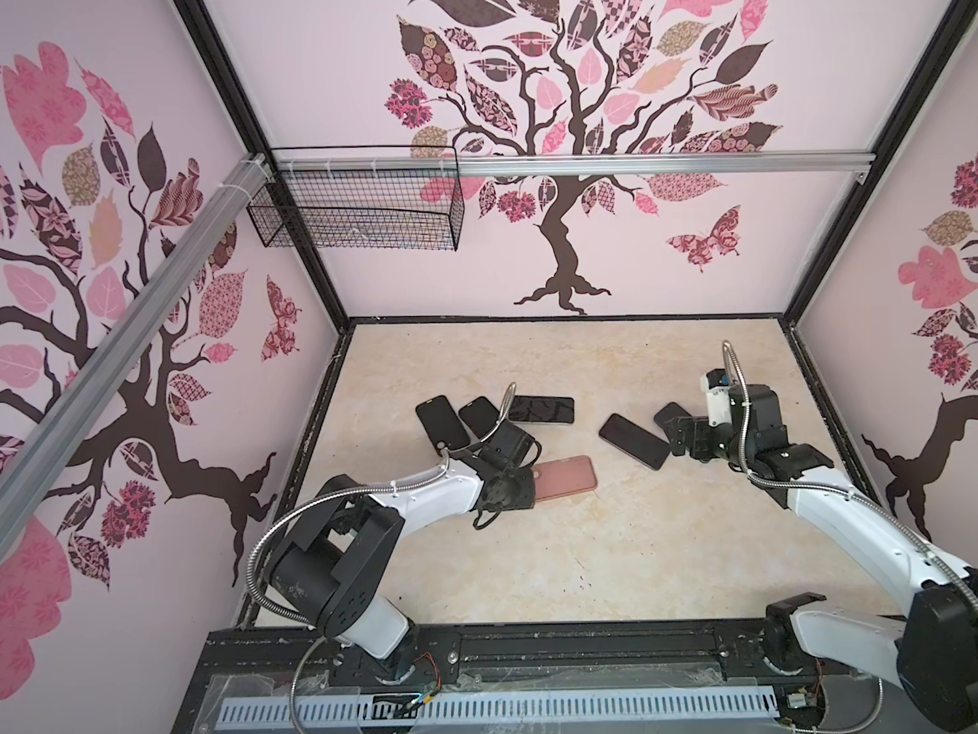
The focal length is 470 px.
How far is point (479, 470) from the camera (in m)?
0.66
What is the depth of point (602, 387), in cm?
110.0
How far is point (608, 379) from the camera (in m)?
1.11
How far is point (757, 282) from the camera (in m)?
1.23
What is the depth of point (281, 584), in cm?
45.6
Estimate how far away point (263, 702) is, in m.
0.72
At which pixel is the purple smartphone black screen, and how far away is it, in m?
(638, 441), 1.006 m
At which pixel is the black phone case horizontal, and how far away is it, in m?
(565, 409), 1.060 m
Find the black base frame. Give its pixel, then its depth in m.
(729, 654), 0.748 m
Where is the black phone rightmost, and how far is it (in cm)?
(671, 411), 105.3 cm
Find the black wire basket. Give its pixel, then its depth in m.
(325, 197), 0.968 m
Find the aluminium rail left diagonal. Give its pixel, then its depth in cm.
(176, 284), 67.4 cm
